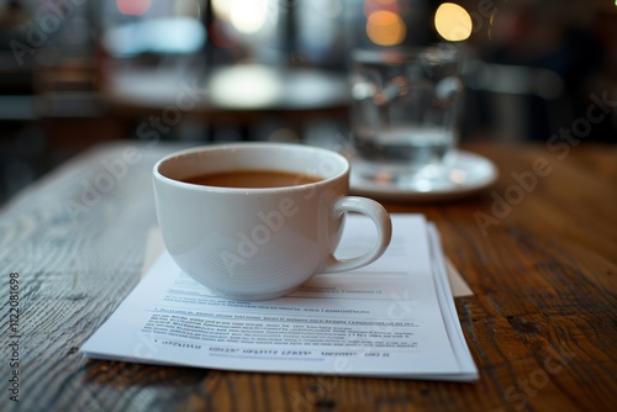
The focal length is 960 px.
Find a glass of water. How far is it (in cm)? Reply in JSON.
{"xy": [405, 112], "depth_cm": 74.1}
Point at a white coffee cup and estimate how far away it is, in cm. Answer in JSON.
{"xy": [259, 218], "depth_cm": 47.4}
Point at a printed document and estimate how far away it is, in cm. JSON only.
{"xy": [306, 318], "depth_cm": 48.5}
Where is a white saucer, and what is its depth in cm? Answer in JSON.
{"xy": [436, 190], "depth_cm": 69.1}
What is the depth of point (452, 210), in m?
0.689
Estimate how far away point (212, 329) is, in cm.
47.2
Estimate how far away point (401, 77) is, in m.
0.724
